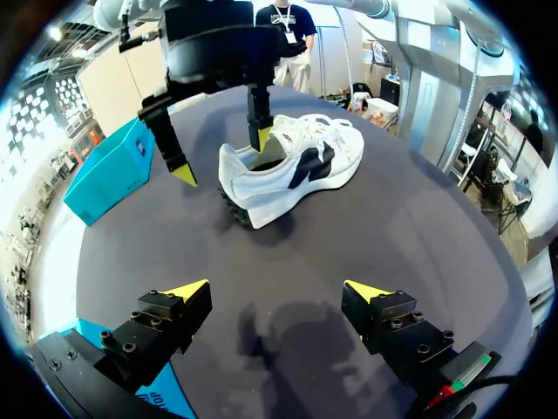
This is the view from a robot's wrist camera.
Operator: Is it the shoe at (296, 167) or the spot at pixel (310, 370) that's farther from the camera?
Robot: The shoe at (296, 167)
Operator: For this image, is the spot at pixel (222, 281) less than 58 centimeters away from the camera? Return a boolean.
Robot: True
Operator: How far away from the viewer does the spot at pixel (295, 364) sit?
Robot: 16 centimeters
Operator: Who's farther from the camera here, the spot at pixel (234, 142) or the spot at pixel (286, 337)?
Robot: The spot at pixel (234, 142)
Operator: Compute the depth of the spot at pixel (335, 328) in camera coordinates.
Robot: 18 centimeters
